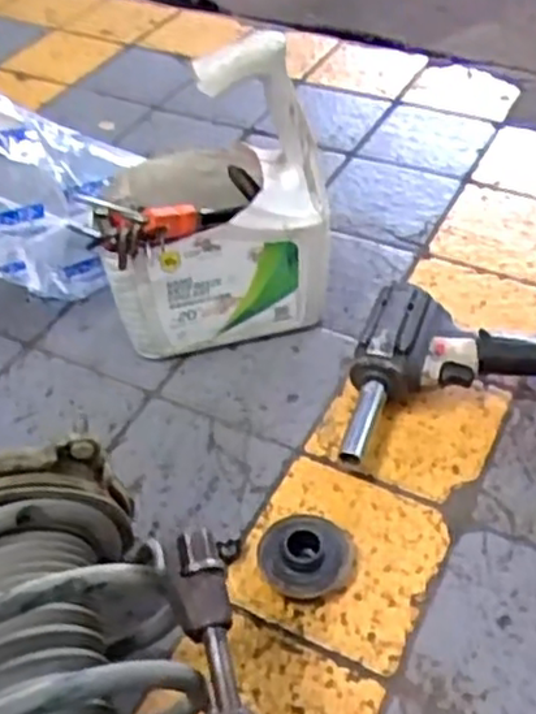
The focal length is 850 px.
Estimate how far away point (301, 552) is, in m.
0.650
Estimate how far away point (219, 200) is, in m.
0.747
